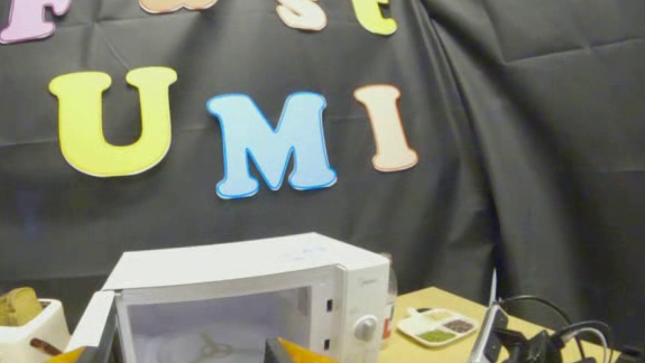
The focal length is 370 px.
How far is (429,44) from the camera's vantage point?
136.7cm

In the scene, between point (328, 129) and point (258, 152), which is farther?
point (328, 129)

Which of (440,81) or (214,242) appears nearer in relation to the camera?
(214,242)

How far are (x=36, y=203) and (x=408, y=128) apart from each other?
3.947ft

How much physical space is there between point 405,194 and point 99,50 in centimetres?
108.6

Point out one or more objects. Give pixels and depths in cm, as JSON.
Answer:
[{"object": "microwave", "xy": [245, 267], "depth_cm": 56.3}, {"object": "white toaster", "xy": [15, 338], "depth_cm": 35.1}]

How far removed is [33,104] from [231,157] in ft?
1.905

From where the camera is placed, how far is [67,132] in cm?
73.4

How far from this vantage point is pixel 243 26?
103.9 cm

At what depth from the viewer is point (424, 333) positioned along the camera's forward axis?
0.786 metres

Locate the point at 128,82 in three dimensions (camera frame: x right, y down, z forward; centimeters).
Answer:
(-50.7, -32.0, 83.7)

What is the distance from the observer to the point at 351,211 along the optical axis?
1.118 metres

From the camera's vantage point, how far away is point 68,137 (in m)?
0.735

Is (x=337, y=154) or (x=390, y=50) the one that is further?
(x=390, y=50)

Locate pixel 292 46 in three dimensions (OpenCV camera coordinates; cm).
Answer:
(-6.9, -49.9, 111.0)

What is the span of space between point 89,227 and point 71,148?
24.5 cm

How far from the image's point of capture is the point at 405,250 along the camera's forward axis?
3.898 ft

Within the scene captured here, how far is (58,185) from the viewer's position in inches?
28.00
